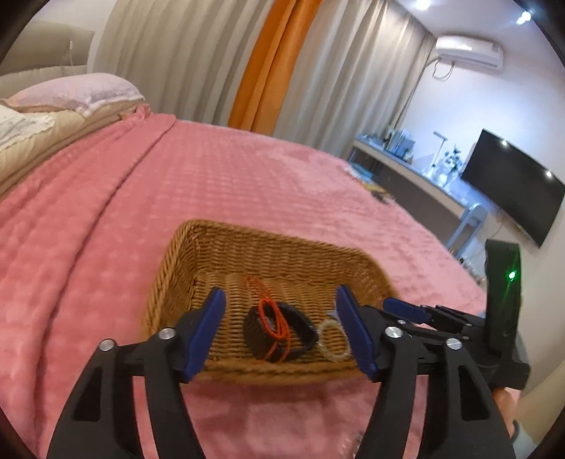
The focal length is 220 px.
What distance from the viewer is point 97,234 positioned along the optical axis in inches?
9.43

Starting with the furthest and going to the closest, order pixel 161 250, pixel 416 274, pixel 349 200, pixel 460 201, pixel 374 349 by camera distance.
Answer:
pixel 460 201, pixel 349 200, pixel 416 274, pixel 161 250, pixel 374 349

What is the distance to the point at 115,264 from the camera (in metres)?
0.22

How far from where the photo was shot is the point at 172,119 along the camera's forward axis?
2.944 feet

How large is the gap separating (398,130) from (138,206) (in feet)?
8.40

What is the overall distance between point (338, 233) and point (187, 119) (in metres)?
1.65

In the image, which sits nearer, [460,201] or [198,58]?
[460,201]

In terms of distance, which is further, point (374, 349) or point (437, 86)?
point (437, 86)

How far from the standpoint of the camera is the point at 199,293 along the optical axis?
23.6 cm

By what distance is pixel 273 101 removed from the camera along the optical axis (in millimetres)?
1666

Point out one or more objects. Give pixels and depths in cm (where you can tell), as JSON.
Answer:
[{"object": "wicker basket", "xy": [174, 280], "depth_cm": 18.7}, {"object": "black bracelet", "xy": [260, 341]}, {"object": "wall television", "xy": [513, 198]}, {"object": "desk", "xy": [406, 165], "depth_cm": 150.0}, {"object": "red cord bracelet", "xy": [272, 315]}, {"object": "clear beaded bracelet", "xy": [333, 339]}]

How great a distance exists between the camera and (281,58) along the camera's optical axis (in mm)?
1439

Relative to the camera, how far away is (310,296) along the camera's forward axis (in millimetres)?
287

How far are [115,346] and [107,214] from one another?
1.050 feet

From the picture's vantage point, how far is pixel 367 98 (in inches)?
73.42

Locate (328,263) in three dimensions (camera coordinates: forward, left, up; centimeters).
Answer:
(31.6, -6.7, -5.0)

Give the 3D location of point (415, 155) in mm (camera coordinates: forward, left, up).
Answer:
(1942, -1409, 791)

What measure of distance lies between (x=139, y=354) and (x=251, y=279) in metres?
0.22
